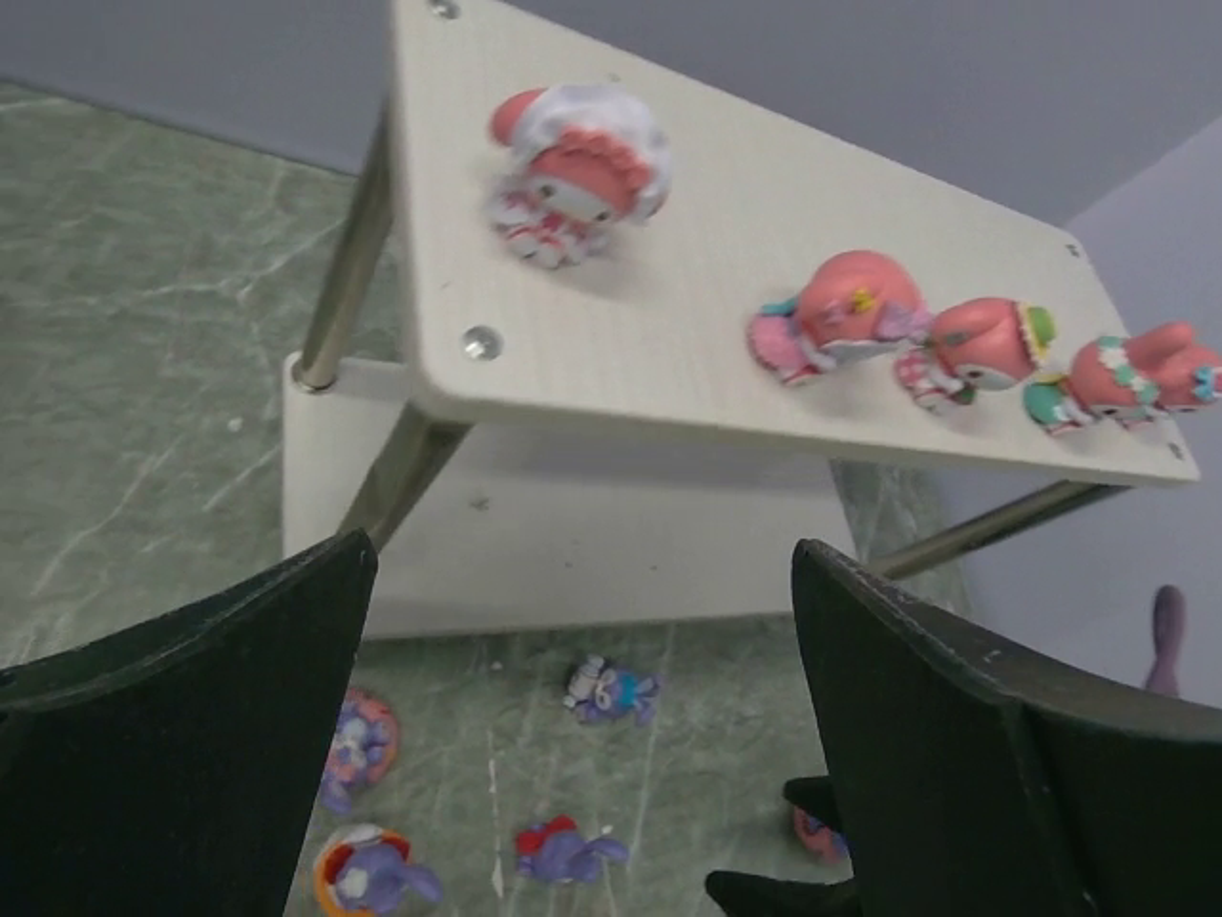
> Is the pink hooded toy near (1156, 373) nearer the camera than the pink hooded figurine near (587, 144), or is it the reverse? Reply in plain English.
The pink hooded figurine is closer.
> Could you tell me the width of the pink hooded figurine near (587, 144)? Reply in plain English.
Just about 2.0in.
